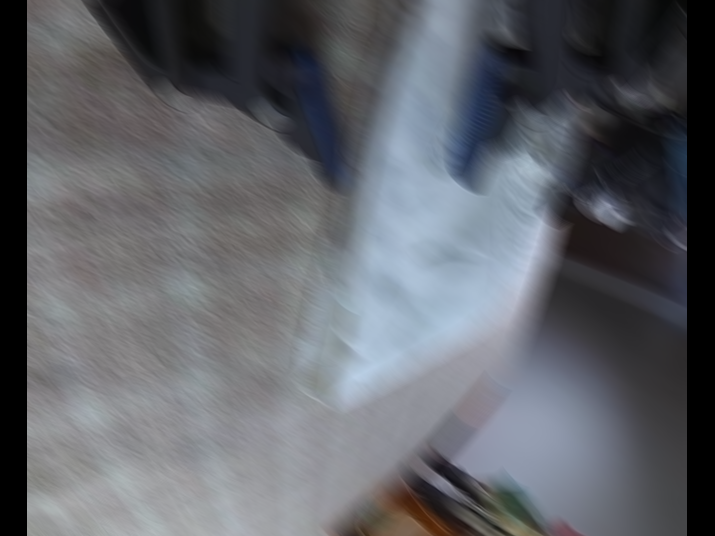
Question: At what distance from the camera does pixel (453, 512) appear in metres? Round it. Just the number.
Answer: 0.32

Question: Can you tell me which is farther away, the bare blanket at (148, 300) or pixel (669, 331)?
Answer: pixel (669, 331)

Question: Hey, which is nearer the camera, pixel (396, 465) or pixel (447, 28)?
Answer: pixel (447, 28)

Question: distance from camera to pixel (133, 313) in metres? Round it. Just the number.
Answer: 0.09

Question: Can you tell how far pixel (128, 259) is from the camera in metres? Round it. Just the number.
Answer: 0.08

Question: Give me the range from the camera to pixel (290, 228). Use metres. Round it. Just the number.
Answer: 0.12

